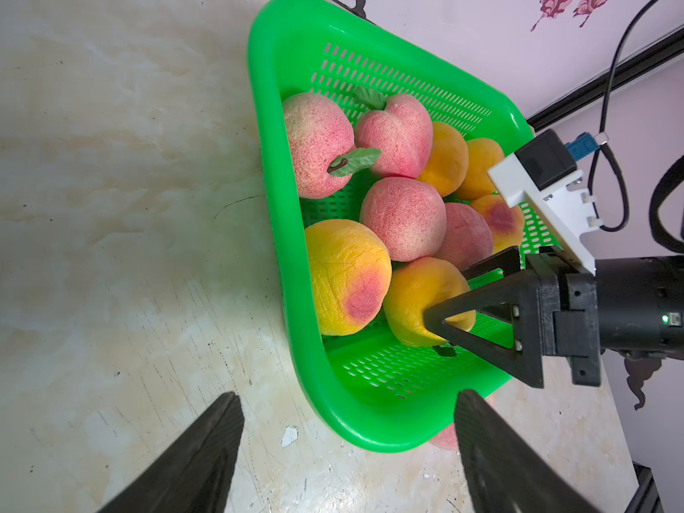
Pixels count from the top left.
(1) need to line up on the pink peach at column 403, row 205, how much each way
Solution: 47 mm right; 12 mm up
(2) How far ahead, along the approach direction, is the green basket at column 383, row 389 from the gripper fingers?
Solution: approx. 61 mm
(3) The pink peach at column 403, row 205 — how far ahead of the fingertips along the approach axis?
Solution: approx. 156 mm
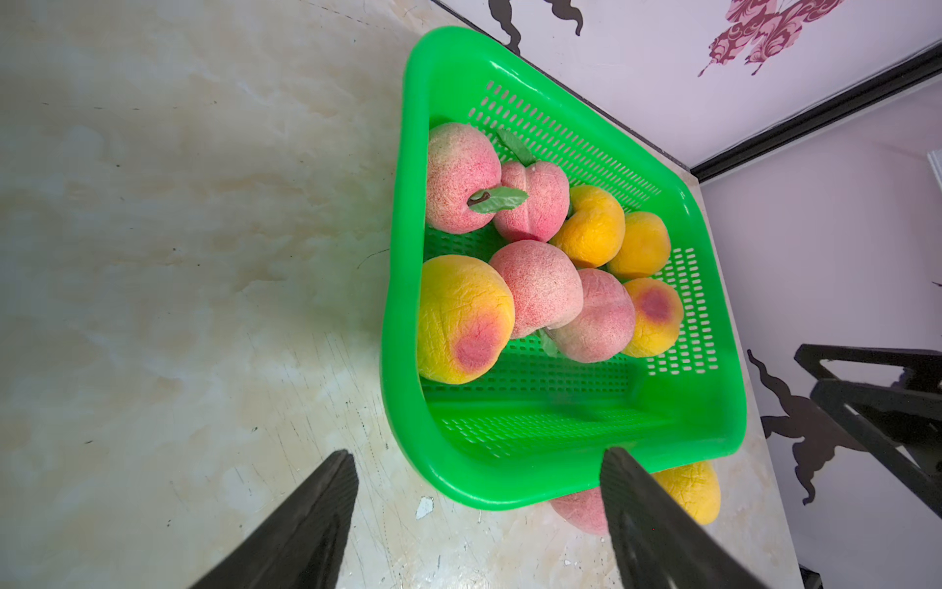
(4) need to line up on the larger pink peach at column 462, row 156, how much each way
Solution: 7 mm left; 61 mm up
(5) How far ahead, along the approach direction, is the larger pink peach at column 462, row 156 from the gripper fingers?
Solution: approx. 165 mm
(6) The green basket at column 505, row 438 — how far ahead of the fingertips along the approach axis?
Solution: approx. 73 mm
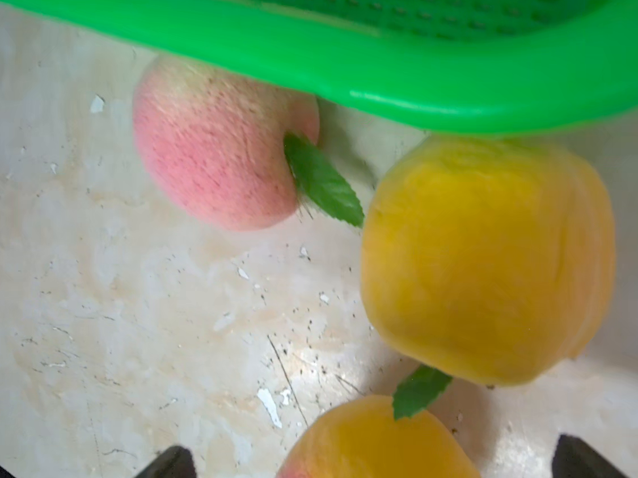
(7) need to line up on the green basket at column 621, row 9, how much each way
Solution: 44 mm right; 93 mm up
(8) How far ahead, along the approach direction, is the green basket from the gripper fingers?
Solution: approx. 16 mm
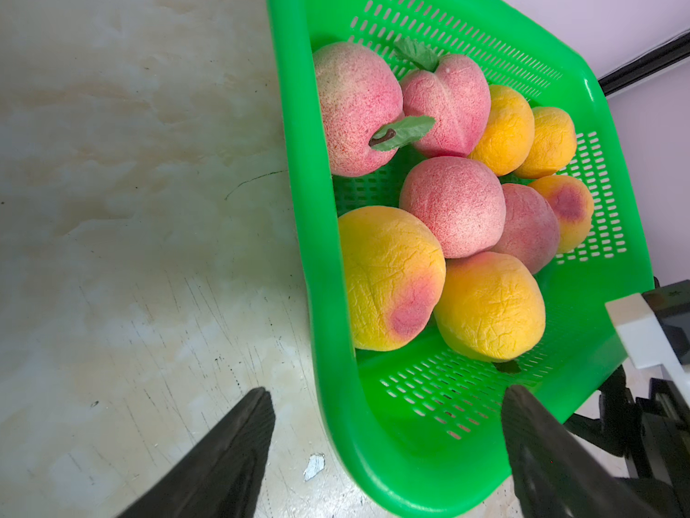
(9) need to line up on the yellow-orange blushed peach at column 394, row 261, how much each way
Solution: 5 mm right; 10 mm up
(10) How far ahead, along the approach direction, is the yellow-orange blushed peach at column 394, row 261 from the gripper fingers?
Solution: approx. 63 mm
